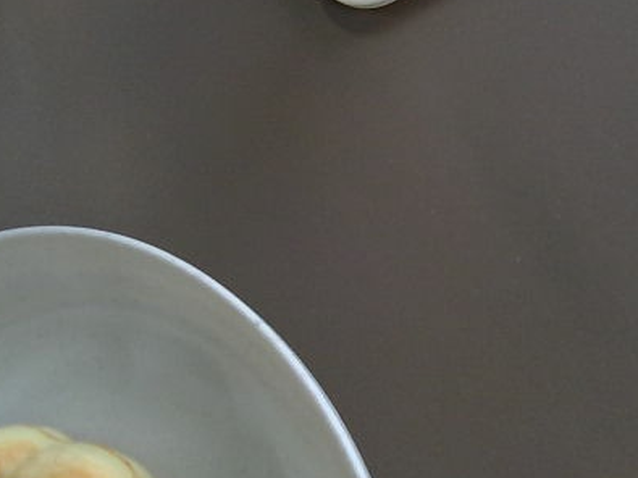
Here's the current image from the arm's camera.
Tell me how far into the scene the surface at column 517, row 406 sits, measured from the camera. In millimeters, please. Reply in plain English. Along the camera's viewing axis, the surface at column 517, row 406 is 337 millimeters out.
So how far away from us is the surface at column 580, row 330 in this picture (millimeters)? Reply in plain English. The surface at column 580, row 330 appears at a camera distance of 330 millimeters.
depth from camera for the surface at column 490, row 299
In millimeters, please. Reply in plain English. Seen from the camera, the surface at column 490, row 299 lies at a depth of 350 millimeters.
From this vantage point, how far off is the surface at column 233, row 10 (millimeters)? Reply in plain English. The z-distance from the camera to the surface at column 233, row 10 is 441 millimeters.
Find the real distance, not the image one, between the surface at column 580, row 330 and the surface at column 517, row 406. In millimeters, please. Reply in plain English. Going straight from the surface at column 580, row 330 to the surface at column 517, row 406 covers 45 millimeters.
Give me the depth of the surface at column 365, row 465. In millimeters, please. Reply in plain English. The range from the camera to the surface at column 365, row 465 is 365 millimeters.
